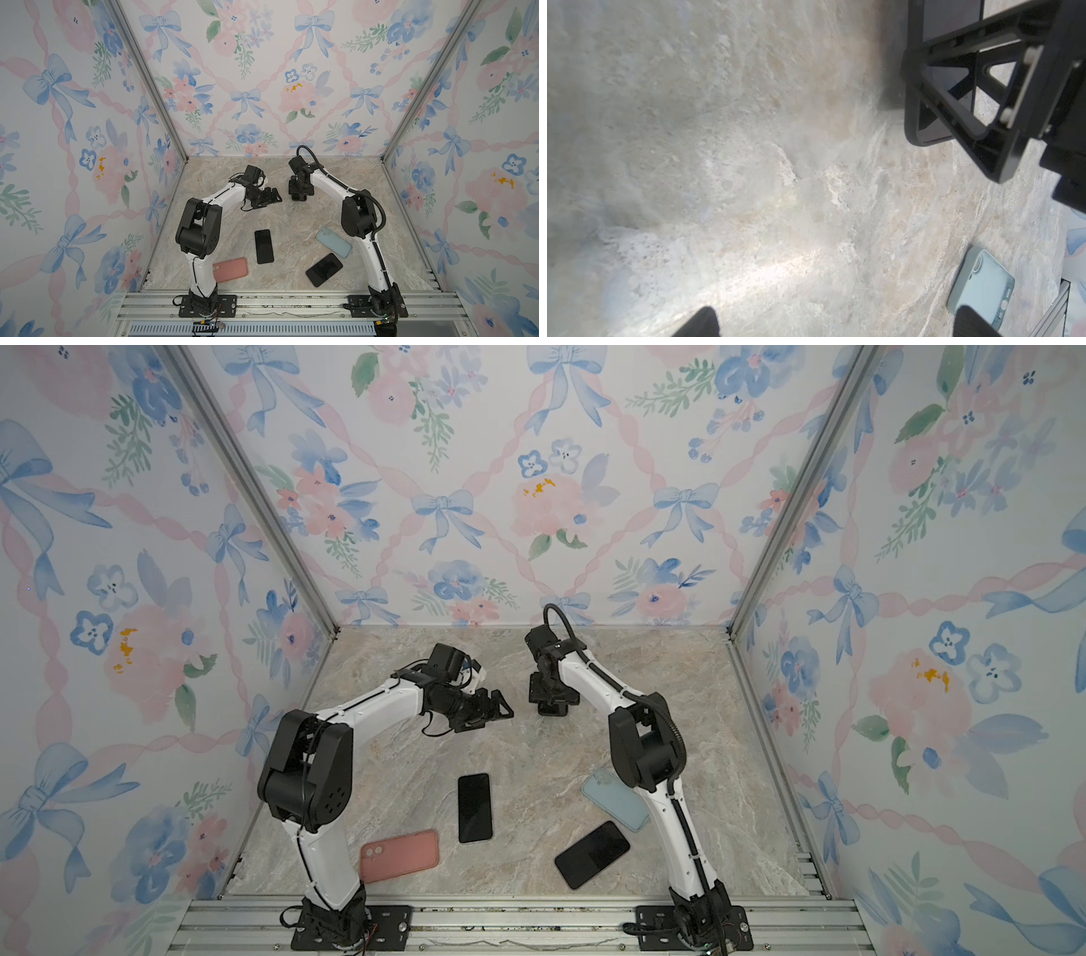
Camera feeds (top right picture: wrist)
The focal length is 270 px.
> Could you estimate how far the pale blue case at 979,289 is from the camera (m)? Leave out the unit.
0.318
> What's the distance to point 732,12 from the camera position (m)? Leave out the unit.
0.127
> Which is the more faraway one, point 607,265 or point 800,181?
point 800,181
> From where the camera sits, does point 761,161 lie nearer than point 795,332?
Yes.
